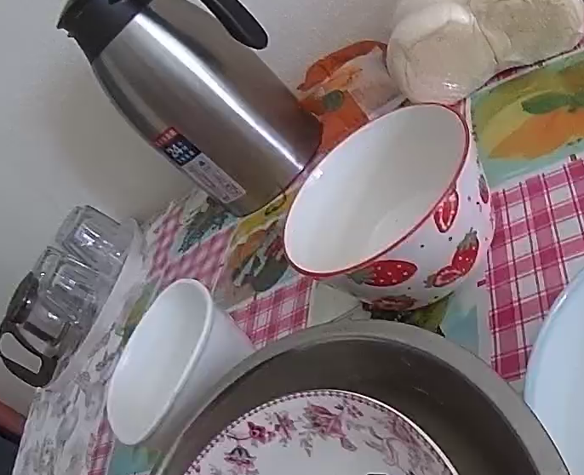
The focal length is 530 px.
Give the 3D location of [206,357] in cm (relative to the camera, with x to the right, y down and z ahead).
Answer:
(-5.0, 6.5, 28.9)

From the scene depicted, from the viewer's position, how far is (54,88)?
652 mm

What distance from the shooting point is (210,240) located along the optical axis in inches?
21.38

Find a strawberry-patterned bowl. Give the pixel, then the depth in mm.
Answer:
(386, 213), 324 mm

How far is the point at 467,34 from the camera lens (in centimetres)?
33.7

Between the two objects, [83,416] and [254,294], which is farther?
[83,416]

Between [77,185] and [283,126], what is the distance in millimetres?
440

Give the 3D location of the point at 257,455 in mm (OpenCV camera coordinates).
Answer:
(-19, 96, 221)

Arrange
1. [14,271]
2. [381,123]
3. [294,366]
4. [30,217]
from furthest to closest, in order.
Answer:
[14,271] > [30,217] > [381,123] > [294,366]

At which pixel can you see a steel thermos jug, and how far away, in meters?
(191, 94), 0.440 meters

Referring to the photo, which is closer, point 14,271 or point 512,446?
point 512,446

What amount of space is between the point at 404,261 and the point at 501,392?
0.09 m

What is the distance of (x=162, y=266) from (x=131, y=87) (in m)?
0.23

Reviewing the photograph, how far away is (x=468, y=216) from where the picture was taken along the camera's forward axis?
0.758 ft

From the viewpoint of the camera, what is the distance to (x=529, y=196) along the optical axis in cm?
26.7

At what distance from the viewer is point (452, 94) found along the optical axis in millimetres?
371

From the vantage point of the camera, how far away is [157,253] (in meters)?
0.64

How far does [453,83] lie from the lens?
1.198 feet

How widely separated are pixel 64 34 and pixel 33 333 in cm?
39.7
